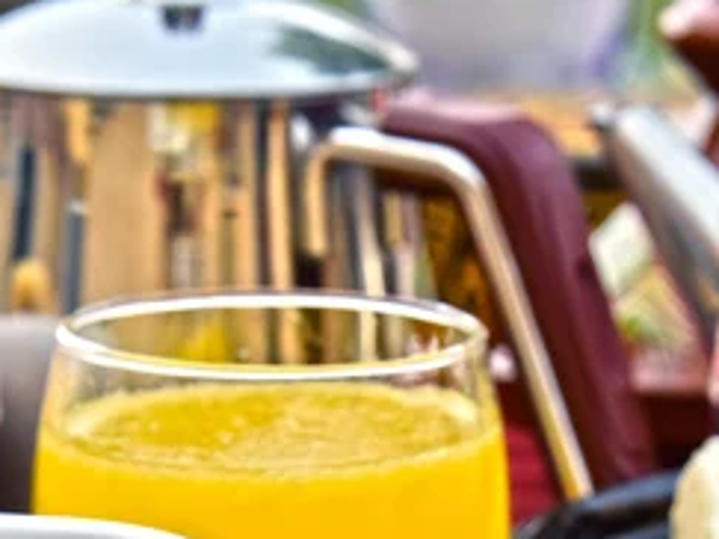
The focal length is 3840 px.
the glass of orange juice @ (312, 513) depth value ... 25.3 inches
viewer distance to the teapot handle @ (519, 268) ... 30.0 inches
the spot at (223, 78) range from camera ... 31.1 inches
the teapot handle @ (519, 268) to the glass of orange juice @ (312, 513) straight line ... 5.4 inches
